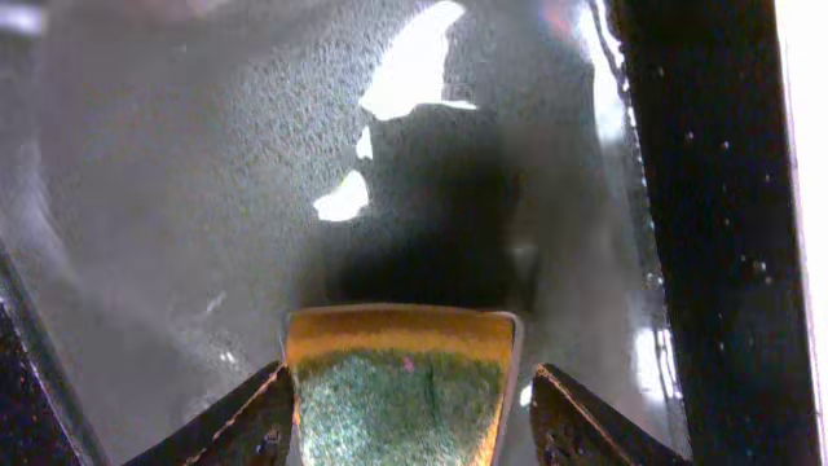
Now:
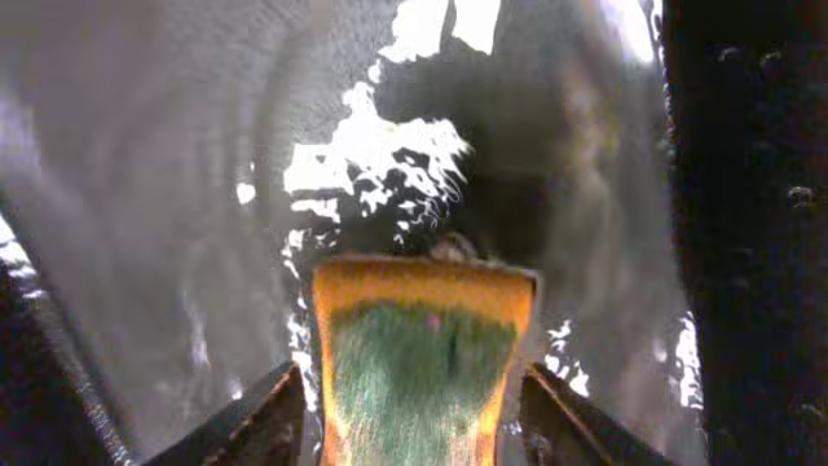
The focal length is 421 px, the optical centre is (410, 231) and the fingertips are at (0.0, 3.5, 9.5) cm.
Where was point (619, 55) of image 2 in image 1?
[594, 135]
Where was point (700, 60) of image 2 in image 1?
[667, 146]
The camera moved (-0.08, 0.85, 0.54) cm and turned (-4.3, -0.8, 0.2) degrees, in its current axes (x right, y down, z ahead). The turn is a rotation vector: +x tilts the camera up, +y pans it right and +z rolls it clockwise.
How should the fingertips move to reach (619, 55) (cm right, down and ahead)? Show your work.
In image 1: (594, 135)
Lens distortion: small
Corrected for the turn = (594, 135) rotated by (4.3, 0.8, -0.2) degrees = (605, 100)
Shift in y = 100 − 55 = 45 px
Pixels from centre = 100 − 231 = -131 px
Depth = (focal length × move down − pixels from centre × move ahead) ÷ shift = (421 × 0.85 − (-131) × 0.54) ÷ 45 = (357.85 − (-70.74)) ÷ 45 = 428.59 ÷ 45 = 9.5 cm
Right of the camera = (x − centre x) × depth ÷ focal length = (619 − 410) × 9.5 ÷ 421 = 4.7 cm
Down from the camera = (y − centre y) × depth ÷ focal length = (55 − 231) × 9.5 ÷ 421 = -4.0 cm
From the fingertips = (right, down, depth) − fingertips = (4.7, -4.0, 9.5) − (0.0, 3.5, 9.5) = (4.7, -7.5, 0.0) cm
If I closed now, would that point be between the fingertips? no
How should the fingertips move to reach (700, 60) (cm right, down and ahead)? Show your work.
In image 1: (667, 146)
Lens distortion: small
Corrected for the turn = (667, 146) rotated by (4.3, 0.8, -0.2) degrees = (680, 111)
Shift in y = 111 − 60 = 51 px
Pixels from centre = 111 − 231 = -120 px
Depth = (focal length × move down − pixels from centre × move ahead) ÷ shift = (421 × 0.85 − (-120) × 0.54) ÷ 51 = (357.85 − (-64.8)) ÷ 51 = 422.65 ÷ 51 = 8.3 cm
Right of the camera = (x − centre x) × depth ÷ focal length = (700 − 410) × 8.3 ÷ 421 = 5.7 cm
Down from the camera = (y − centre y) × depth ÷ focal length = (60 − 231) × 8.3 ÷ 421 = -3.4 cm
From the fingertips = (right, down, depth) − fingertips = (5.7, -3.4, 8.3) − (0.0, 3.5, 9.5) = (5.7, -6.9, -1.2) cm
If I closed now, would that point be between the fingertips? no
